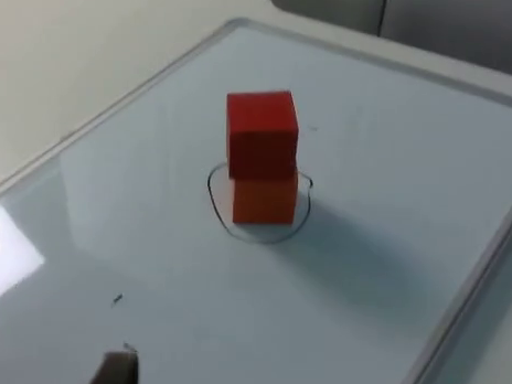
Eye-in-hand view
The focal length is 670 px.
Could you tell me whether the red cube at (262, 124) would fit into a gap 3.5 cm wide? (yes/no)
no
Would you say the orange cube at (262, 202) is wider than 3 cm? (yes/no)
yes
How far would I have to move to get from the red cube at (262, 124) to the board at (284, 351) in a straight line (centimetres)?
16.1 cm
